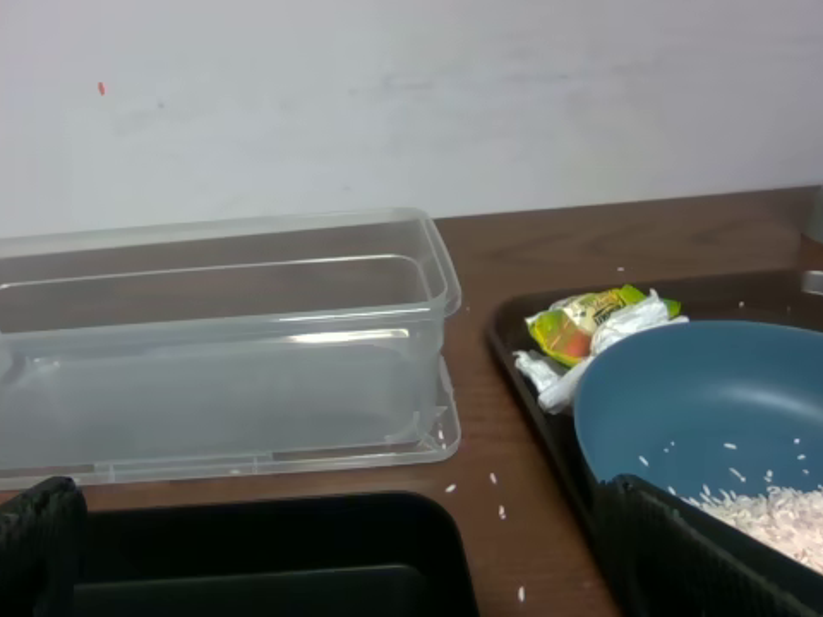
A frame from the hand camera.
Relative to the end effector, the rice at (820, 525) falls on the right.
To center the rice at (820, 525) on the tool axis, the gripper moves 22.4 cm to the right and 12.9 cm down.
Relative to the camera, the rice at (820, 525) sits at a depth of 25.5 cm.
